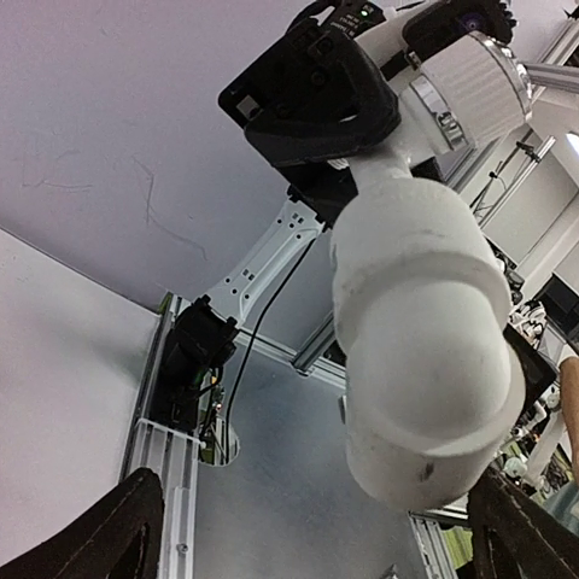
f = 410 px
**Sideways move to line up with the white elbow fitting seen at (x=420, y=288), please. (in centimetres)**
Right: 1.7cm

